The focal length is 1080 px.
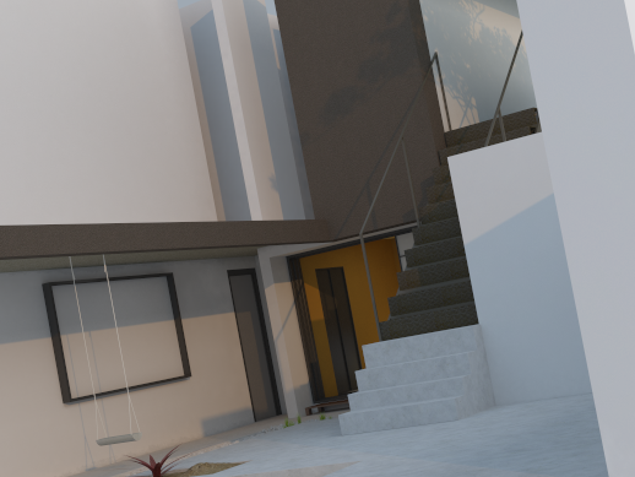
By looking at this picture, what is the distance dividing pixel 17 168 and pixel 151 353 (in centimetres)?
262

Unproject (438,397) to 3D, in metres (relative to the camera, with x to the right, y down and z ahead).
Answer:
(1.03, 1.35, 9.11)

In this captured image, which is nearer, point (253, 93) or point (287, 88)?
point (253, 93)

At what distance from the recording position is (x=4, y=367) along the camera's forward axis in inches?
437

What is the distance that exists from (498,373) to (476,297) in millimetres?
698

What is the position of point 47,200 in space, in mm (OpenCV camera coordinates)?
(-2911, -404, 12037)

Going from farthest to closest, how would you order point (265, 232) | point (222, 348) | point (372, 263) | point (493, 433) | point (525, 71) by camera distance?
1. point (372, 263)
2. point (525, 71)
3. point (222, 348)
4. point (265, 232)
5. point (493, 433)

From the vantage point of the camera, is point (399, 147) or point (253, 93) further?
point (253, 93)

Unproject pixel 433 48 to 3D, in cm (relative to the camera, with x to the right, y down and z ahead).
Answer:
(134, -219, 1253)

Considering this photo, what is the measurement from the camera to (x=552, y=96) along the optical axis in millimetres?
4852

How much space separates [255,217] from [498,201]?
5.07 metres

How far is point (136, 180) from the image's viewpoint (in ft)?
43.5

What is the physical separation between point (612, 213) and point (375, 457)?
323 centimetres

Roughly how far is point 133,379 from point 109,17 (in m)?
4.41

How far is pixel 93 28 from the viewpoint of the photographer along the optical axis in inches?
520

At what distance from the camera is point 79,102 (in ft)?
41.8

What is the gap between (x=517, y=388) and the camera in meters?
9.29

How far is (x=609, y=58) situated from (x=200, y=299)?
9.60m

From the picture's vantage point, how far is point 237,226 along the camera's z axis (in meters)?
11.4

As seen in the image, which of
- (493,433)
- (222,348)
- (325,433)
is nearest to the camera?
(493,433)

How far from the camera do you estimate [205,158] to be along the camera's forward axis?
14436mm

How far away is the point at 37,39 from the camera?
489 inches
